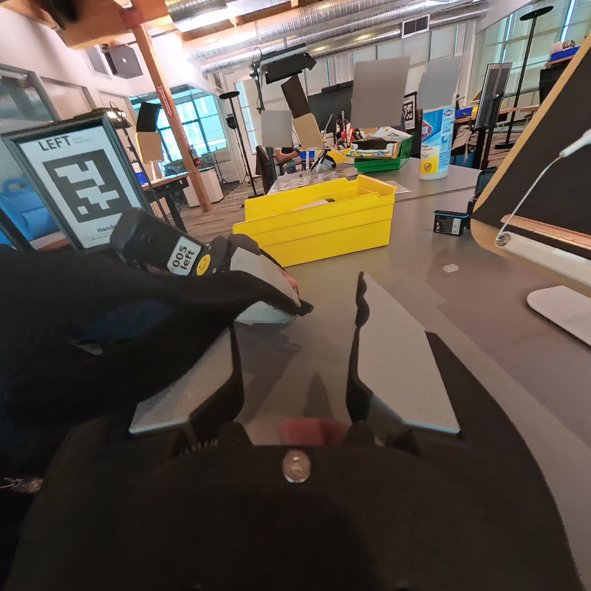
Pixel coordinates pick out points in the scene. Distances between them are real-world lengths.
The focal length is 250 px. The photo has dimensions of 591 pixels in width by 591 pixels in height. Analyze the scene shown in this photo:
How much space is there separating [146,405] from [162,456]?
0.017 meters

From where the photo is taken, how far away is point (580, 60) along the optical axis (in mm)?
212

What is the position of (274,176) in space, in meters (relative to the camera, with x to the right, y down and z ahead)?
(-0.157, -0.900, 1.871)

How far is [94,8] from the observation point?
3.534m

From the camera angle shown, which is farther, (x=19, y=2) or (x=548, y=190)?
(x=19, y=2)

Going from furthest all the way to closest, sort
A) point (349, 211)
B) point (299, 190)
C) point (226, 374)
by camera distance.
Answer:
1. point (299, 190)
2. point (349, 211)
3. point (226, 374)

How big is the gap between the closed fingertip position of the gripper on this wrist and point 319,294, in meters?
0.224

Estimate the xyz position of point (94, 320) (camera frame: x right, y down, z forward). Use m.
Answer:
(-0.055, 0.007, 0.068)

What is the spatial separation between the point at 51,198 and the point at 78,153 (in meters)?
0.142

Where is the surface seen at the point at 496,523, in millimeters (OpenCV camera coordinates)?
(37, 42, 45)

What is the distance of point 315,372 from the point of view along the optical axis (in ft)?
0.833

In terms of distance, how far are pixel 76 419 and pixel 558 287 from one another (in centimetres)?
42.4

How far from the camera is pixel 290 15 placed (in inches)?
182.61

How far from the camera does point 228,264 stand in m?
0.250

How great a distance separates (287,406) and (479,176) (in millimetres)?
520

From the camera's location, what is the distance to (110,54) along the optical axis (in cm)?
425.9

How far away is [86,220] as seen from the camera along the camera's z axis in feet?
2.250

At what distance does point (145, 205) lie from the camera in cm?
69.5

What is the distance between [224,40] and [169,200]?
4.380m

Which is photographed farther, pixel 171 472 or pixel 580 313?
pixel 580 313

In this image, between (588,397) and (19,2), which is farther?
(19,2)

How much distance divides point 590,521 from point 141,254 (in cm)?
35.3

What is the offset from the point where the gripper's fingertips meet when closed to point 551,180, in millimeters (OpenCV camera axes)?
(217, -83, 56)

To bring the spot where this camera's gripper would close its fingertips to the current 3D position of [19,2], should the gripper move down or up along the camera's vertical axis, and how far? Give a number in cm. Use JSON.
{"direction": "up", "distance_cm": 362.0}

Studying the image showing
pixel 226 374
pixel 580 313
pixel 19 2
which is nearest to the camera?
pixel 226 374

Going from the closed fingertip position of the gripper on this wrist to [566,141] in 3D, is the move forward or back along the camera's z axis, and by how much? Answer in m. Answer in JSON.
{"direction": "forward", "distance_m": 0.053}

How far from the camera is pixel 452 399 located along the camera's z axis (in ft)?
0.220
